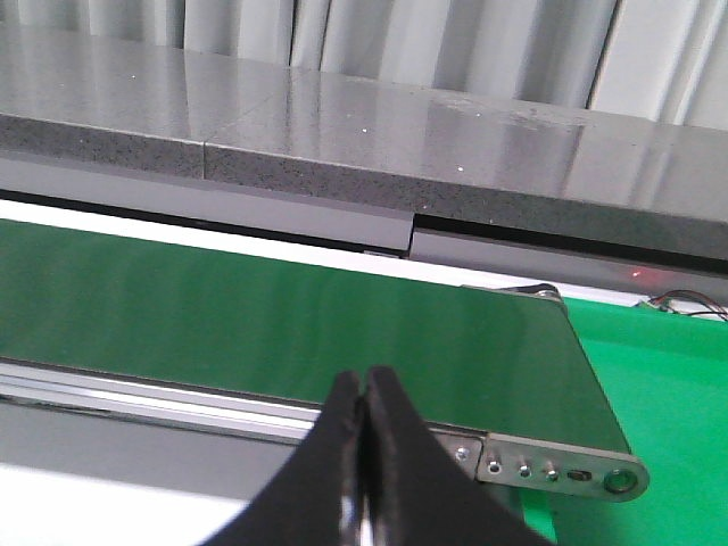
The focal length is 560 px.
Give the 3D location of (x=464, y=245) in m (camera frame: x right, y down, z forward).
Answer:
(0.113, -0.016, 0.605)

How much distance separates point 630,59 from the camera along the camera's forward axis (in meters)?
1.059

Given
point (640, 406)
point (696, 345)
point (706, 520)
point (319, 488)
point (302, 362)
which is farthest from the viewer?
point (696, 345)

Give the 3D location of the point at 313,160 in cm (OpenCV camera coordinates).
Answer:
(-4.7, -10.0, 56.5)

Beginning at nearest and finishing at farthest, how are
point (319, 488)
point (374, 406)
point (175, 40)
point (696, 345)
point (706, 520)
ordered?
point (319, 488)
point (374, 406)
point (706, 520)
point (696, 345)
point (175, 40)

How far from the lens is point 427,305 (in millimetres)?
383

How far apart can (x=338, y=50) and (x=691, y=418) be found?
2.938 ft

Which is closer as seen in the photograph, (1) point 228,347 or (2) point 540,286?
(1) point 228,347

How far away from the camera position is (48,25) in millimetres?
1113

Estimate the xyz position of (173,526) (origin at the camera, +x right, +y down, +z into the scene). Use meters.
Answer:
(-0.096, 0.136, 0.290)

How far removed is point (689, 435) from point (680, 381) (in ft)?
0.231

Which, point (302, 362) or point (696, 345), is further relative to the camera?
point (696, 345)

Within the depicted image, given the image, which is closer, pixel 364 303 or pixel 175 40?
pixel 364 303

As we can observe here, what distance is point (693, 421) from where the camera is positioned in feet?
1.368

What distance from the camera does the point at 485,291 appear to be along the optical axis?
1.352 ft

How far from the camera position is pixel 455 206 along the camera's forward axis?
57.1cm

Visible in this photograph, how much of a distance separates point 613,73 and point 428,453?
3.816ft

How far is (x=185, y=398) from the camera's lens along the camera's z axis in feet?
0.927

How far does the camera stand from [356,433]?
0.285 feet

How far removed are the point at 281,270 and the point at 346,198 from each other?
19.4cm

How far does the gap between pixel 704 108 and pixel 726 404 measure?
0.857 m

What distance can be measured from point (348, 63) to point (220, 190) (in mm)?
621

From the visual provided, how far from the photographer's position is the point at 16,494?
29.2cm
